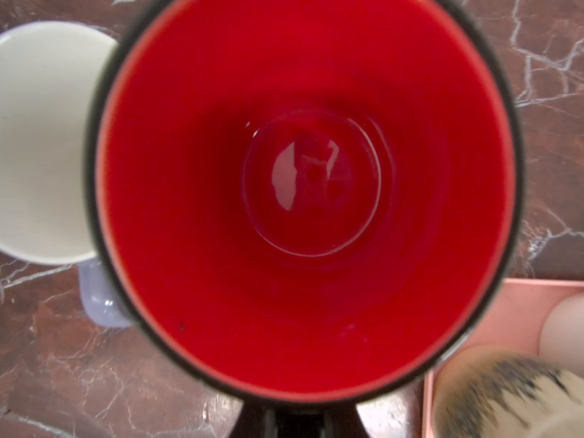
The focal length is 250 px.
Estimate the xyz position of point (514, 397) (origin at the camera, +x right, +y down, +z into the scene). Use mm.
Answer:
(119, 89, 124)

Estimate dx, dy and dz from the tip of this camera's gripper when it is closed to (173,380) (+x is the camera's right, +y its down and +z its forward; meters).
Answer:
(-0.093, 0.061, 0.094)

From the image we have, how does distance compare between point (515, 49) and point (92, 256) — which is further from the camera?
point (515, 49)

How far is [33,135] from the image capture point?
0.126 meters

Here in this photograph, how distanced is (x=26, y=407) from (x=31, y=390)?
0.012 m

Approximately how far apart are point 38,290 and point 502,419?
0.306m

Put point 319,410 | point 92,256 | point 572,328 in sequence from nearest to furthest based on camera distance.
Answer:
point 319,410 → point 92,256 → point 572,328

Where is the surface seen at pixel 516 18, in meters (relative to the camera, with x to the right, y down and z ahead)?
(0.175, -0.146, 0.179)

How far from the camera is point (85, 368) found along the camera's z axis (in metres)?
0.191

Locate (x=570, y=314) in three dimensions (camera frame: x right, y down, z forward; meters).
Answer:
(0.204, 0.065, 0.166)

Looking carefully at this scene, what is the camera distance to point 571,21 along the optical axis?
177mm

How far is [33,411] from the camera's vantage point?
19.2cm

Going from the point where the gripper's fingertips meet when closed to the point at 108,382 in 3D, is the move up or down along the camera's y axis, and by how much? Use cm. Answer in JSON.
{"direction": "down", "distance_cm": 6.1}

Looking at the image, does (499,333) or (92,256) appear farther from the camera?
(499,333)

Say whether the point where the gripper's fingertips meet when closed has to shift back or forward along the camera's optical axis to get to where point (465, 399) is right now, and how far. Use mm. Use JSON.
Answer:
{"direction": "forward", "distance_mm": 48}

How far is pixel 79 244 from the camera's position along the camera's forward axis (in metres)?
0.106

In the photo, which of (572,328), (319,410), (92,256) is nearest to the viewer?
(319,410)

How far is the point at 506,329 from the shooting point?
0.176 metres

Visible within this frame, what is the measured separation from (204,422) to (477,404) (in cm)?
18.4

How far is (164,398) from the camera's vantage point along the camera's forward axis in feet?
0.618

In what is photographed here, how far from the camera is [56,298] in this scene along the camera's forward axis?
19.1 centimetres

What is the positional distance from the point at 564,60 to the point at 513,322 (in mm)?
194

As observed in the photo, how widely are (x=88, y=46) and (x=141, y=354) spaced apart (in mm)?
181

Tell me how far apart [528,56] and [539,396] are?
0.220 meters

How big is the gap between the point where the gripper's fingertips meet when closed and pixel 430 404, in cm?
14.6

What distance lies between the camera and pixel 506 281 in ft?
0.541

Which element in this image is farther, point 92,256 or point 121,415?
point 121,415
